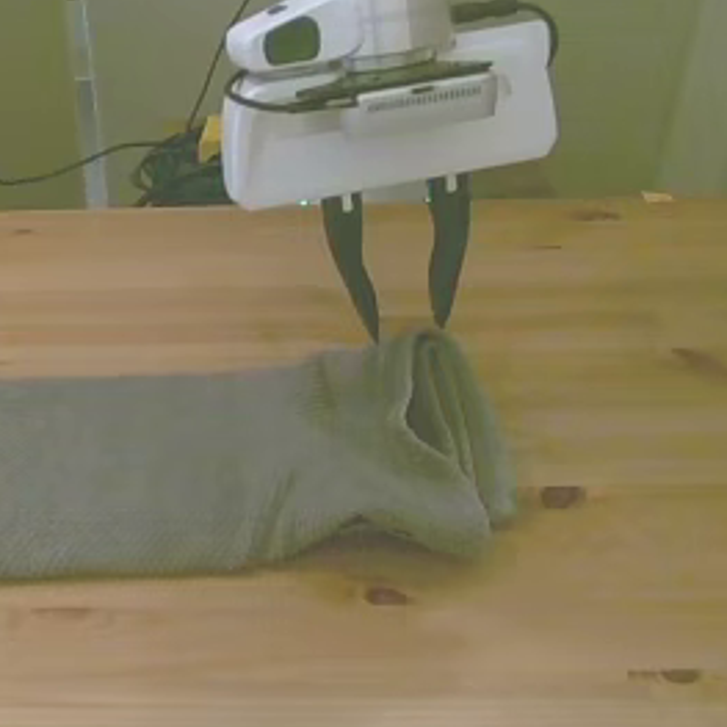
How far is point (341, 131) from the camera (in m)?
0.625
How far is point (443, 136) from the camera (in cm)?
63.5
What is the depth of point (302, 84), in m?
0.604
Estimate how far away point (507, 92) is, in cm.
63.5
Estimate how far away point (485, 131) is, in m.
0.638
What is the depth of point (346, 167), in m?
0.631
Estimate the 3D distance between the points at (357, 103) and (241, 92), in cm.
7.1
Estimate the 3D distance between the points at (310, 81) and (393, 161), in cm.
7.3
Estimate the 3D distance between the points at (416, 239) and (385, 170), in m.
0.061
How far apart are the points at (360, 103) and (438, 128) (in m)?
0.049
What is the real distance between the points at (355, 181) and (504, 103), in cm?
9.9
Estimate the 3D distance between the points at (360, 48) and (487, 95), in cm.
9.4
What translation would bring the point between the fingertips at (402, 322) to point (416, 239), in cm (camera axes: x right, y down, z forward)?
0.7, -5.2, -1.0
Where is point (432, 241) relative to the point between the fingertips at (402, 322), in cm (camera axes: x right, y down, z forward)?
1.4, -4.9, -2.4
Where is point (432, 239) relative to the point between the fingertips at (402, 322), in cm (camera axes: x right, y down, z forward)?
1.4, -5.1, -2.4
